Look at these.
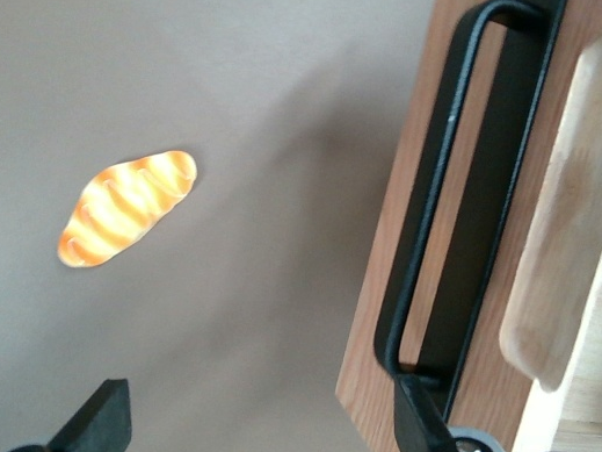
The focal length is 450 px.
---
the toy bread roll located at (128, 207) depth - 36.4 centimeters
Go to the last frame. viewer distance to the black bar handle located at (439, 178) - 18.0 centimeters
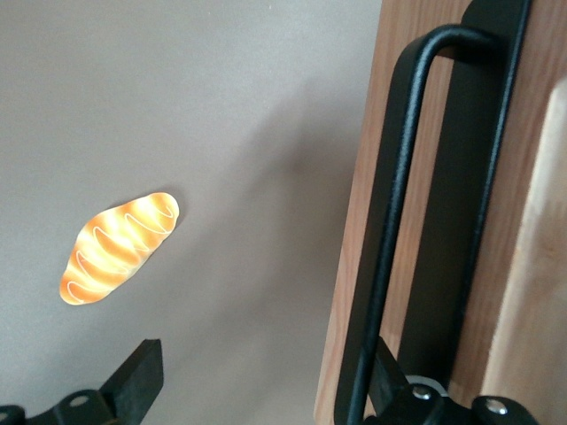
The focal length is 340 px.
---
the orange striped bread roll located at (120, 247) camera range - 31.1 centimeters
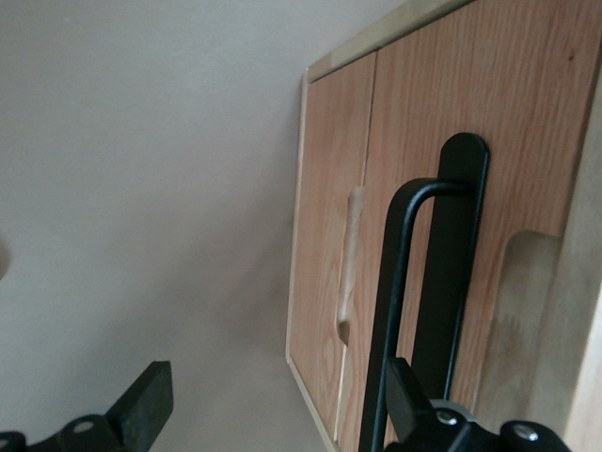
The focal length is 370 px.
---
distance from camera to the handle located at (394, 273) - 16.0 centimeters
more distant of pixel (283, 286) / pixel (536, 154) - pixel (283, 286)
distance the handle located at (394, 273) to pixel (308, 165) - 23.7 centimeters
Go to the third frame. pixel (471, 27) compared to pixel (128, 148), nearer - pixel (471, 27)
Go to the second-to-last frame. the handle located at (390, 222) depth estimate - 11.4 centimeters
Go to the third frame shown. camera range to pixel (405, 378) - 12.7 centimeters
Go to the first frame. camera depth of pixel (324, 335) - 47.3 centimeters
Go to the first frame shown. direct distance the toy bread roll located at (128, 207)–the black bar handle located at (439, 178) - 26.9 centimeters
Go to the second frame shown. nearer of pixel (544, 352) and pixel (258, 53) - pixel (544, 352)
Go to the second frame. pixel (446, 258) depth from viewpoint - 13.1 centimeters
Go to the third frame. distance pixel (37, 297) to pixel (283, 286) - 24.8 centimeters
